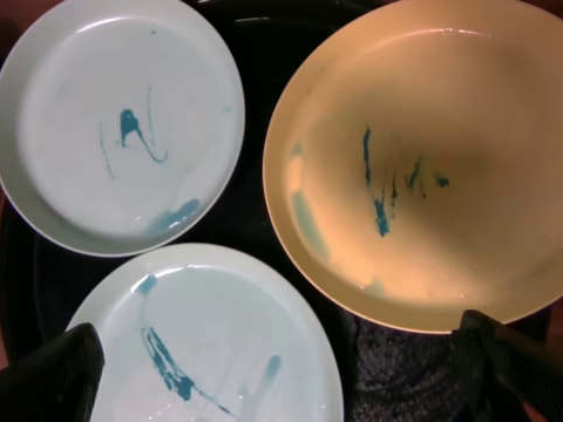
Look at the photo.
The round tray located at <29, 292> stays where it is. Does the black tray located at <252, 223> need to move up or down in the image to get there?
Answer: Down
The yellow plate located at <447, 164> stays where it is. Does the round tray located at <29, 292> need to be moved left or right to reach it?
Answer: Right
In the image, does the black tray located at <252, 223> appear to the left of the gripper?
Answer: Yes
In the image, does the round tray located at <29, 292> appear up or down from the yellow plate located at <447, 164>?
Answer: Down
